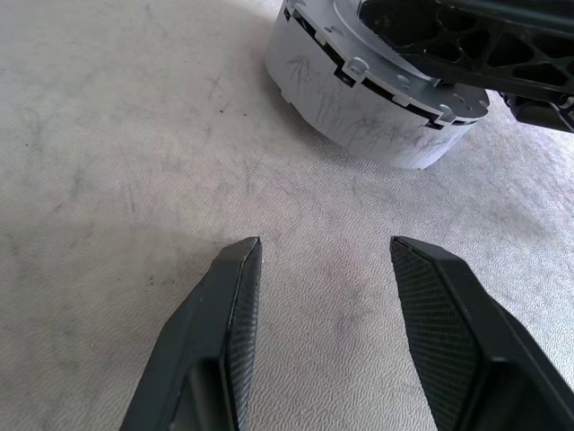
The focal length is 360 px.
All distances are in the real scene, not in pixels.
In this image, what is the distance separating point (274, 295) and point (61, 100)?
0.285 ft

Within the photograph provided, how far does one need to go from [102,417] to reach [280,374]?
4.1 centimetres

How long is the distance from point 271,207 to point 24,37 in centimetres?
9.6

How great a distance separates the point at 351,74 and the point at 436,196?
0.07 metres

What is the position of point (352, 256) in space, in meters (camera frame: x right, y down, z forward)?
(0.022, 0.013, 0.120)

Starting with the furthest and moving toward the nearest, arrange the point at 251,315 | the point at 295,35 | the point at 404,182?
1. the point at 404,182
2. the point at 295,35
3. the point at 251,315

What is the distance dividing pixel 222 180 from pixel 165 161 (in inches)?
0.73

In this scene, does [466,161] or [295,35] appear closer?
[295,35]

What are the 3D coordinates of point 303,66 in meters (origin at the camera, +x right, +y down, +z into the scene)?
(0.006, -0.054, 0.125)

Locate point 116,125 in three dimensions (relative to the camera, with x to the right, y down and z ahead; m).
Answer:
(-0.053, -0.029, 0.108)

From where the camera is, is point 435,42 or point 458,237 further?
point 458,237

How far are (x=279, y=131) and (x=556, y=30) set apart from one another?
86 mm

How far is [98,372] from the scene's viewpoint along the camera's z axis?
0.08m

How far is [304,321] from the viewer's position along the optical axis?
0.334 feet

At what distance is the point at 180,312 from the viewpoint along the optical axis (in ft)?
0.24

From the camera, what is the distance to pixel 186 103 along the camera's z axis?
12.4 cm

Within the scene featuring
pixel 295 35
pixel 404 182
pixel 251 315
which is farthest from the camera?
pixel 404 182

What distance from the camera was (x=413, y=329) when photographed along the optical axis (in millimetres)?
98

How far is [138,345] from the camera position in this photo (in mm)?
82

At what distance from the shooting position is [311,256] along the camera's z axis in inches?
4.48

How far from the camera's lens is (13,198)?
87 millimetres

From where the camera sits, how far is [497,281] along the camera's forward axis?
5.62 inches

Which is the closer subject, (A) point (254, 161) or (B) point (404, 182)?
(A) point (254, 161)
